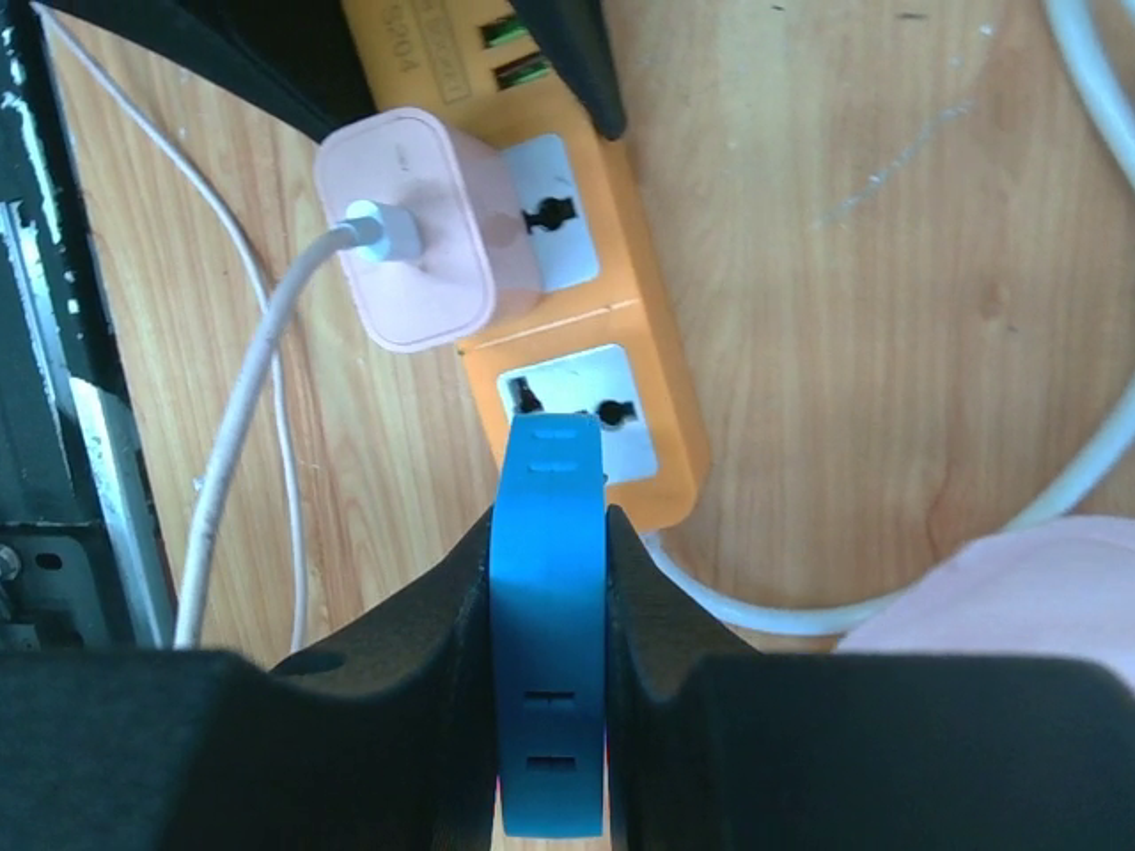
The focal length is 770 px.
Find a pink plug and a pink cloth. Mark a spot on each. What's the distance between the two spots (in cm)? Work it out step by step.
Pink plug: at (399, 160), depth ≈ 13.6 cm
Pink cloth: at (1100, 589), depth ≈ 19.8 cm
Gap in the image plane ≈ 19.1 cm
Depth gap = 19.8 - 13.6 = 6.2 cm
Distance = sqrt(gap in the image plane^2 + depth gap^2) = sqrt(19.1^2 + 6.2^2) = 20.1 cm
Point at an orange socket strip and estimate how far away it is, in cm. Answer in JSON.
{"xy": [431, 62], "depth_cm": 17.2}
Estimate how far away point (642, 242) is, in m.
0.190
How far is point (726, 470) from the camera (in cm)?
21.6
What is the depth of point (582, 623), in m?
0.104
